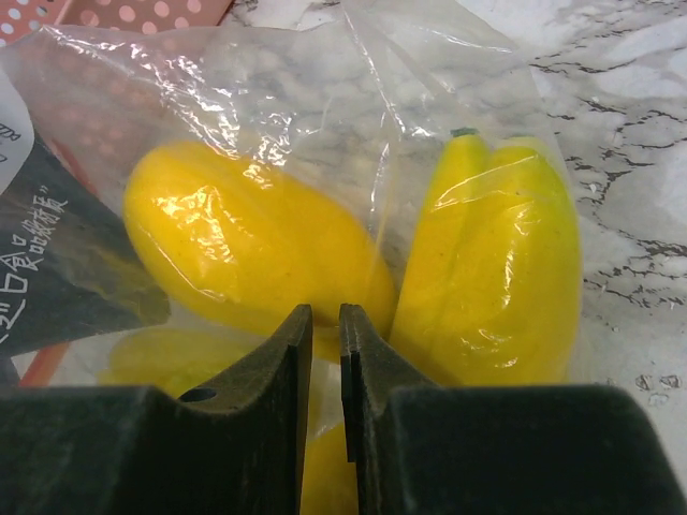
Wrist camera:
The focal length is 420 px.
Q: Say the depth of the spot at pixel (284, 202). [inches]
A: About 6.4 inches.
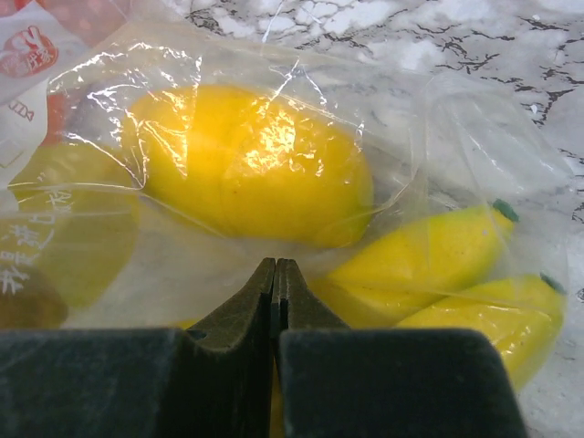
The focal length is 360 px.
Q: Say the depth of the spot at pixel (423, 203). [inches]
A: About 5.9 inches.
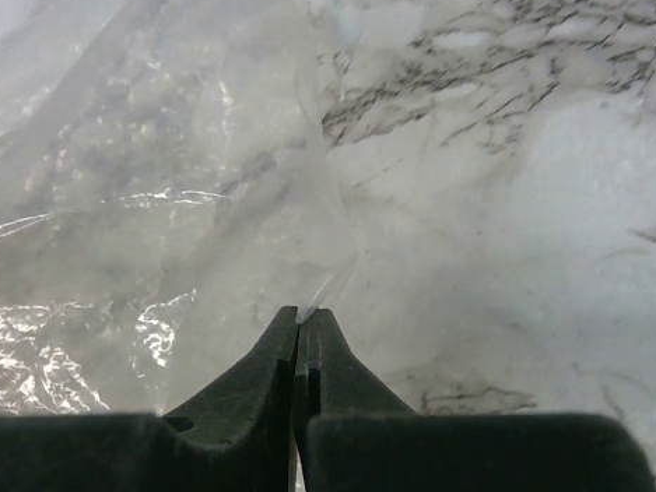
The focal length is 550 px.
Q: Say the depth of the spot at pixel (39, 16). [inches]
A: About 10.9 inches.
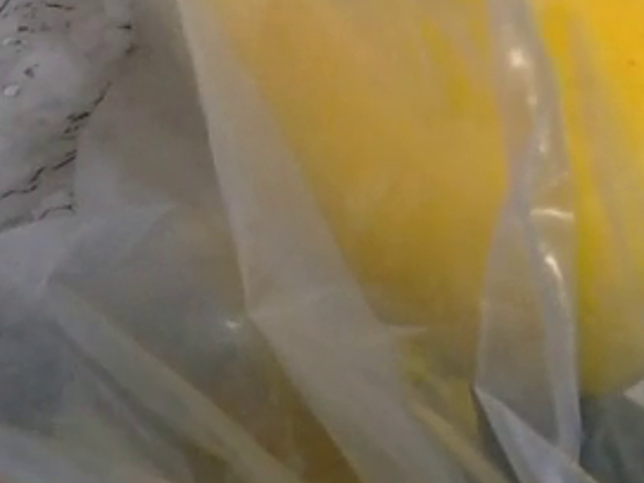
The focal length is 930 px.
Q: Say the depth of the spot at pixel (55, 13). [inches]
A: About 6.0 inches.
